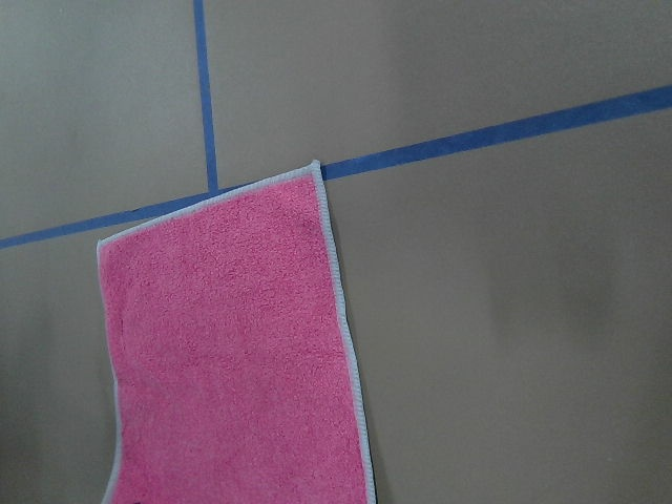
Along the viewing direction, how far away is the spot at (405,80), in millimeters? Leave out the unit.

285

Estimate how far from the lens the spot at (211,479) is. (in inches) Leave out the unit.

14.1

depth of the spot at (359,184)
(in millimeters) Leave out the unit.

301

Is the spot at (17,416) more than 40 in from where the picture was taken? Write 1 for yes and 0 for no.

0

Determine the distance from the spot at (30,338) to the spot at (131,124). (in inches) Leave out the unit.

10.1

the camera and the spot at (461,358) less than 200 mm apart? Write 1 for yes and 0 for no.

0

